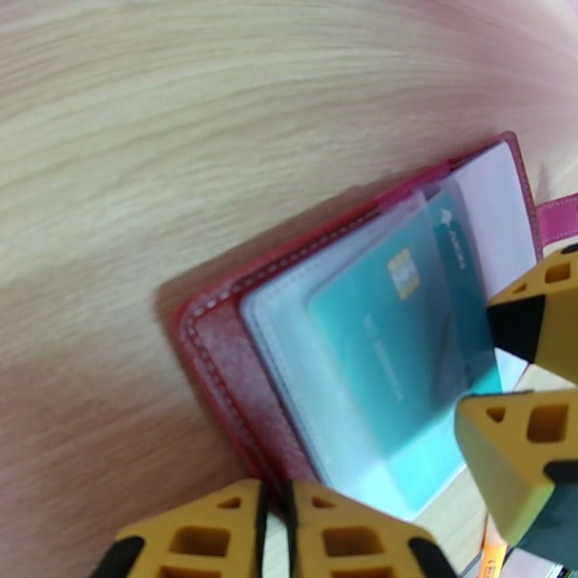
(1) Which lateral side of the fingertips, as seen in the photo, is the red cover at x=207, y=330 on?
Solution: Left.
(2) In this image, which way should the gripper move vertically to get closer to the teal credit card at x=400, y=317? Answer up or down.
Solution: Up.
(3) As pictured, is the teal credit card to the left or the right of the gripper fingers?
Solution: Right.
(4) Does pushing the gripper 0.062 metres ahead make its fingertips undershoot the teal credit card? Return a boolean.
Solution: False
